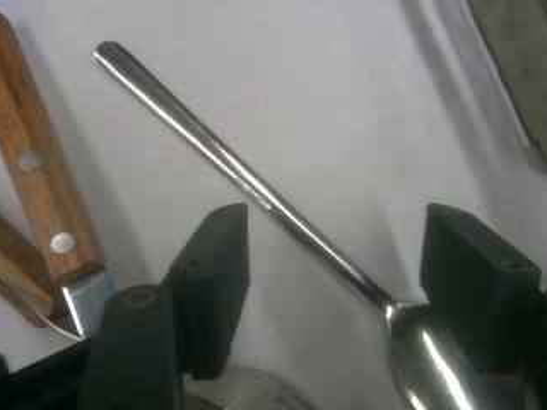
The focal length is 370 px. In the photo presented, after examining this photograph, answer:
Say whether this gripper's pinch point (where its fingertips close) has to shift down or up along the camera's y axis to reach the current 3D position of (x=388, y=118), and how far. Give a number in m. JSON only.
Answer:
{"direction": "up", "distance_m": 0.038}

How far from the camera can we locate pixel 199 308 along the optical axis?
0.069 meters

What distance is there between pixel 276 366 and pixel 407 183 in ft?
0.243

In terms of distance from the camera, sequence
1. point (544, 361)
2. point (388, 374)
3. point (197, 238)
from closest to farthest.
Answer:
point (544, 361) < point (197, 238) < point (388, 374)

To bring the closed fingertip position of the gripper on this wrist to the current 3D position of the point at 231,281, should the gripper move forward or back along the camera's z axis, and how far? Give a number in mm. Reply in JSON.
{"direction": "back", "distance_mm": 30}

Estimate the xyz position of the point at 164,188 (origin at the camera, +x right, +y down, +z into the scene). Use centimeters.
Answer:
(-3.6, -0.5, 12.6)

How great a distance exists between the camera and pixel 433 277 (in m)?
0.087

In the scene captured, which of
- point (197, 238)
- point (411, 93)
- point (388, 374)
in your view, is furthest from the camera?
point (411, 93)

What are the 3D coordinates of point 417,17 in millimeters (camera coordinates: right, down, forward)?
(56, -73, 140)

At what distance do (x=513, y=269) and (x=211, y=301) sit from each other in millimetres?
55

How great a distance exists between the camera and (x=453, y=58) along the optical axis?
5.35 inches

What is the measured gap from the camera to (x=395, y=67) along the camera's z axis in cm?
13.5

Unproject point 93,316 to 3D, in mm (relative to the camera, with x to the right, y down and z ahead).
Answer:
(-49, 31, 105)

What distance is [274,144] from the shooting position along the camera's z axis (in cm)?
12.9

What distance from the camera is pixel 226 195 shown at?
12.6cm

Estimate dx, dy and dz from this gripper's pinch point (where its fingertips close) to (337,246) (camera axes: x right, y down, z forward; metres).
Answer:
(0.004, 0.007, 0.010)

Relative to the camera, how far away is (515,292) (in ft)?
0.205

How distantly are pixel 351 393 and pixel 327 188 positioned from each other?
65 mm

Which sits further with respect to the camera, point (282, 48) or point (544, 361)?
point (282, 48)

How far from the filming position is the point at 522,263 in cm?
6.4

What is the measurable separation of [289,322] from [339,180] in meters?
0.050

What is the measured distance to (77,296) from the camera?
0.106 metres

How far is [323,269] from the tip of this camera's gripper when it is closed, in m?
0.017

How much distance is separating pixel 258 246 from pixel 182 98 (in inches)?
2.34

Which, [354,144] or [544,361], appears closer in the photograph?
[544,361]

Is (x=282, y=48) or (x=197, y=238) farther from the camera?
(x=282, y=48)

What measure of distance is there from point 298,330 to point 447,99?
0.098 m
